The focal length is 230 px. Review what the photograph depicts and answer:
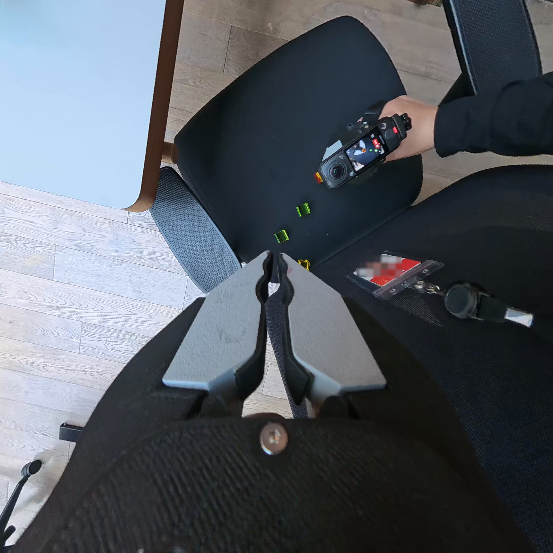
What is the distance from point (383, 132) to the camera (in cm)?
30.9

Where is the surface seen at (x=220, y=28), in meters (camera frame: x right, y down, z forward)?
(-0.213, -0.947, 0.885)

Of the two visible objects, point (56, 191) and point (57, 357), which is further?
point (57, 357)

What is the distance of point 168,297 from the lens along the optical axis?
42.06 inches

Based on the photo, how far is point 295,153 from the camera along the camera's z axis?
53.6 cm

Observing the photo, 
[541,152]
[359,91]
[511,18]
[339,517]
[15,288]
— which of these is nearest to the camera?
[339,517]

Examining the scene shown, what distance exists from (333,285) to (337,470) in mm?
339

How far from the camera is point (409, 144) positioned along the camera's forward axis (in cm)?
36.4

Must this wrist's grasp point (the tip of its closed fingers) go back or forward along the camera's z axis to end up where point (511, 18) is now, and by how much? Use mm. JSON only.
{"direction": "forward", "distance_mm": 168}

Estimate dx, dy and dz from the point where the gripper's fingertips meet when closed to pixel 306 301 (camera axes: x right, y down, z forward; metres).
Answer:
(0.012, 0.025, -0.059)

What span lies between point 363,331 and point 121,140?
0.982ft

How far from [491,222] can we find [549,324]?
14.7 cm

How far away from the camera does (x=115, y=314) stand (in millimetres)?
1084

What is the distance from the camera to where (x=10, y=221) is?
3.336 feet

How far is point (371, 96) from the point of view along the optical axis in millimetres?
506

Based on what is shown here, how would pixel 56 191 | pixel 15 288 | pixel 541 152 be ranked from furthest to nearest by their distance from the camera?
pixel 15 288 > pixel 541 152 > pixel 56 191

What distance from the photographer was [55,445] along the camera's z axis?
1205mm

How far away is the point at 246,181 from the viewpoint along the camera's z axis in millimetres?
544

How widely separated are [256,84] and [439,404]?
25.35 inches

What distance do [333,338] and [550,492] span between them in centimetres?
19.0

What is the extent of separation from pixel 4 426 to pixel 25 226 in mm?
1042

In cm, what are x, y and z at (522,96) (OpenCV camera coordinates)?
(28.0, -20.6, 26.4)

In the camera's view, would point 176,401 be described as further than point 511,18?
No

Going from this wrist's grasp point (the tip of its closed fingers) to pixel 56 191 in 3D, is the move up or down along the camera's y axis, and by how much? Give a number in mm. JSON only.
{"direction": "up", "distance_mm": 78}

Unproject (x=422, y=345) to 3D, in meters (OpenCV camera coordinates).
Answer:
(0.152, 0.071, 0.240)

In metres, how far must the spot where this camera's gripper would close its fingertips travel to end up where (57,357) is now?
1.495

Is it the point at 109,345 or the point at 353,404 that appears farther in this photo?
the point at 109,345
